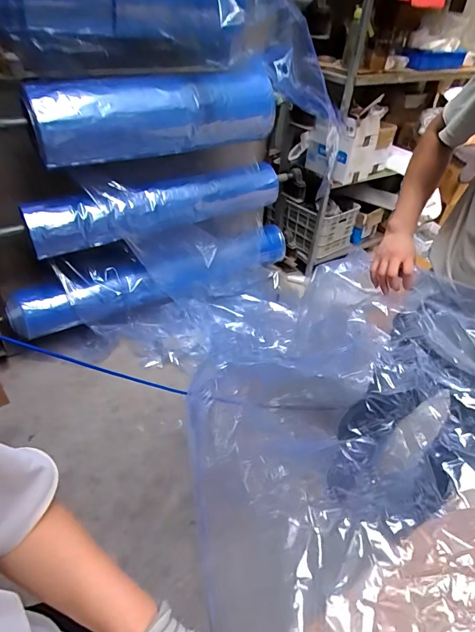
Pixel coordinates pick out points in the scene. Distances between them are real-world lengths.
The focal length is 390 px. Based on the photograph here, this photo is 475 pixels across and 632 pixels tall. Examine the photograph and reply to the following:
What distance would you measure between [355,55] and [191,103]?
936mm

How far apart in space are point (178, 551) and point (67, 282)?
1.20 metres

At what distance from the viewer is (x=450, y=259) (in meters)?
0.85

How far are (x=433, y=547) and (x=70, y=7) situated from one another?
59.06 inches

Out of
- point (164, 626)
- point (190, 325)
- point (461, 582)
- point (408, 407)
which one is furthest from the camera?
point (190, 325)

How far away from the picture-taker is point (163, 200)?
1712mm

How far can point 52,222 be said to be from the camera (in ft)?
5.14

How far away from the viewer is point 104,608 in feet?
1.09

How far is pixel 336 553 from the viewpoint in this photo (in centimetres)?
48.7

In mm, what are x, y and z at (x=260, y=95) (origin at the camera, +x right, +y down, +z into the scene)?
(99, -960, 1685)

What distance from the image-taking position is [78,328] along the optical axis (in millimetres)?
1892

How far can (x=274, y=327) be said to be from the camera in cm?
158.7

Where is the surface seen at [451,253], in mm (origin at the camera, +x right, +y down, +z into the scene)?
(465, -137, 852)

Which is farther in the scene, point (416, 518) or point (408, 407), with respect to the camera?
point (408, 407)

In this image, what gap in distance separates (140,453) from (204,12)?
5.851 feet

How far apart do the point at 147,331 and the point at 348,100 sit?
1.58 metres

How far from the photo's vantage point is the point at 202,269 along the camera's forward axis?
207.6cm

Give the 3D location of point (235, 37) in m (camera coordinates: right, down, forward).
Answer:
(-0.007, -1.011, 1.406)

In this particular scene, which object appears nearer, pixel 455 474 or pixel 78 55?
pixel 455 474

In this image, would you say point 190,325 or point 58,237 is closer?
point 58,237

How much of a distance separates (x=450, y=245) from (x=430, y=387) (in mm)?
377

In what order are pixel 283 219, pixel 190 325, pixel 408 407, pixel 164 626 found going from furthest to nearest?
1. pixel 283 219
2. pixel 190 325
3. pixel 408 407
4. pixel 164 626

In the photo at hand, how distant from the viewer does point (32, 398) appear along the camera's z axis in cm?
175.5
